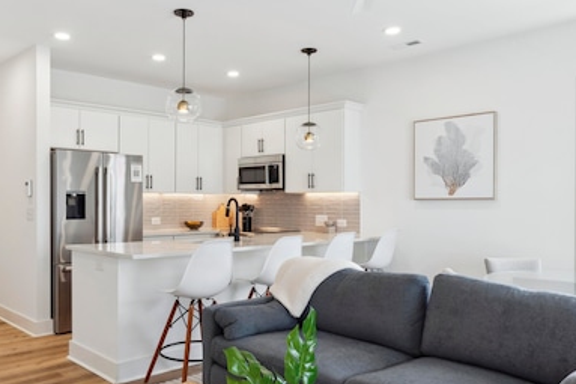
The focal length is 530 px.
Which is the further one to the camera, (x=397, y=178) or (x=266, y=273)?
(x=397, y=178)

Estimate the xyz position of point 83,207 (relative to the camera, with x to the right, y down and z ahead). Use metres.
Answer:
(-2.07, 0.15, 5.28)

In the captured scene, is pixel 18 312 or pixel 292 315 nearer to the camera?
pixel 292 315

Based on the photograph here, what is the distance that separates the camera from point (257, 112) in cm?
730

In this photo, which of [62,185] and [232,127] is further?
[232,127]

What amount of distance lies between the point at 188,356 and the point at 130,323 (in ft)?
1.58

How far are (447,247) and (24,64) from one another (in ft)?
14.8

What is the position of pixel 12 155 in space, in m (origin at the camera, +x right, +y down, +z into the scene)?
(-2.82, -0.37, 5.30)

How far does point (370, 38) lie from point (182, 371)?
3.27m

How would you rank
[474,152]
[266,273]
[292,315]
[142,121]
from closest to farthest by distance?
1. [292,315]
2. [266,273]
3. [474,152]
4. [142,121]

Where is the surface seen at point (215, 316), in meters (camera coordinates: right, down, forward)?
(-0.43, 0.73, 3.11)

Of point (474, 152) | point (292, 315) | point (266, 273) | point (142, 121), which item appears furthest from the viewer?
point (142, 121)

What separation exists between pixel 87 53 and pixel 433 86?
11.5ft

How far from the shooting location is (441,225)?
5.30 meters

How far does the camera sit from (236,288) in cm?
448

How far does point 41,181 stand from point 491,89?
4.28 m

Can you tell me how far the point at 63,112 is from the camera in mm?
5559

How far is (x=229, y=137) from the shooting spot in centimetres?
725

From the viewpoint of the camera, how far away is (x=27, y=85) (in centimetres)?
501

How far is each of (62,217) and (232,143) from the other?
2.72m

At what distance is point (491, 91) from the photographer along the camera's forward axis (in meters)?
4.96

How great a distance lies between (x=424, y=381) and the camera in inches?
92.4

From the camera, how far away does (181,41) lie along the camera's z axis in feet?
16.0
